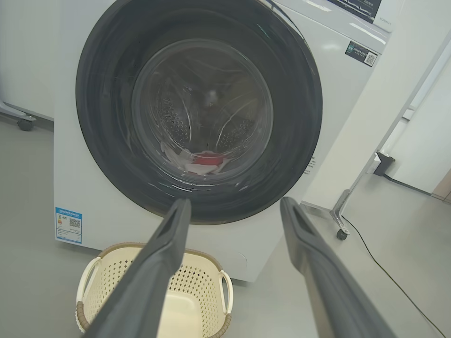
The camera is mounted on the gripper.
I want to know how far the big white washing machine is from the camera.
48.9 cm

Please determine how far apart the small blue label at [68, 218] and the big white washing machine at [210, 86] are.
46.7 cm

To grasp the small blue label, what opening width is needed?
6.8 cm

